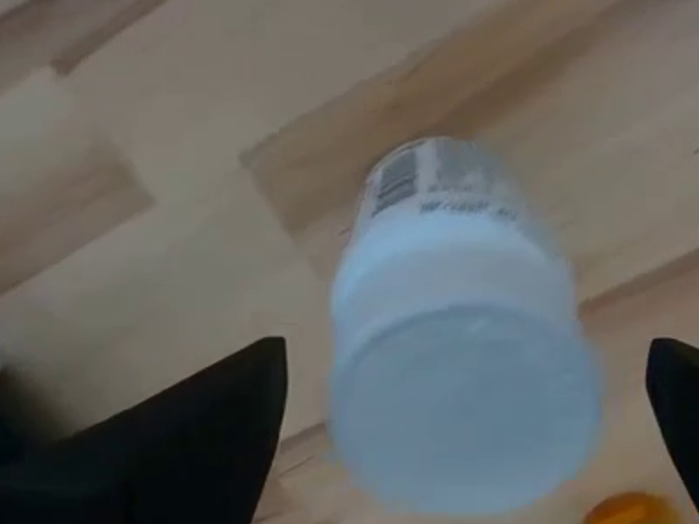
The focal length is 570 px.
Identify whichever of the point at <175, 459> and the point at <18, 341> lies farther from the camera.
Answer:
The point at <18, 341>
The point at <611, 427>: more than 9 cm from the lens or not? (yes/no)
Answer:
Yes
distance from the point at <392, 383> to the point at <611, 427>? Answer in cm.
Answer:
15.1 cm
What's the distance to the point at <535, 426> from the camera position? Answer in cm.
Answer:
8.6 cm
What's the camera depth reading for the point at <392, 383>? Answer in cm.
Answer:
8.6 cm
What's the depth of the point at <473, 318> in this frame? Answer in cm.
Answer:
8.0 cm
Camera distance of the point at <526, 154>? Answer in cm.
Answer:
16.3 cm
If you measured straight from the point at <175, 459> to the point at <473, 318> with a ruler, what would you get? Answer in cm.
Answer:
4.2 cm
